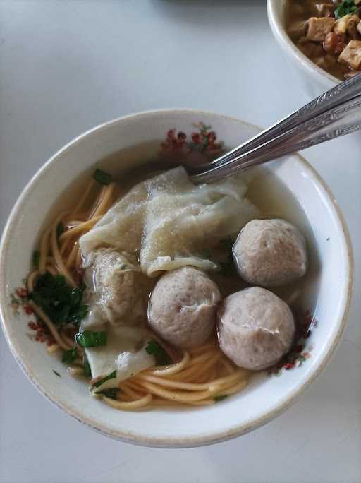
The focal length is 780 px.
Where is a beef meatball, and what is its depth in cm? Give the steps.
Pixel: (184, 307)
Opposite edges: (178, 346), (190, 266)
Size in pixels = √((190 - 178)² + (346 - 266)²) = 81 px
Physical size ≈ 3.4 cm
Distance = focal length × physical size / size in pixels = 780 × 3.4 / 81 = 32.7 cm
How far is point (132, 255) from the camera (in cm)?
35.9
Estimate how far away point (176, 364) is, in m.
0.344
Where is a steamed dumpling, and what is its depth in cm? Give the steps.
Pixel: (173, 221)
Opposite edges: (80, 243), (250, 203)
Size in pixels = √((250 - 80)² + (243 - 203)²) = 175 px
Physical size ≈ 8.1 cm
Distance = focal length × physical size / size in pixels = 780 × 8.1 / 175 = 36.1 cm
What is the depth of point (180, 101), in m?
0.412
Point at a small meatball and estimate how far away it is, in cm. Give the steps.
Pixel: (254, 328)
Opposite edges: (243, 289), (266, 367)
Size in pixels = √((266 - 243)² + (367 - 289)²) = 81 px
Physical size ≈ 3.4 cm
Distance = focal length × physical size / size in pixels = 780 × 3.4 / 81 = 32.7 cm
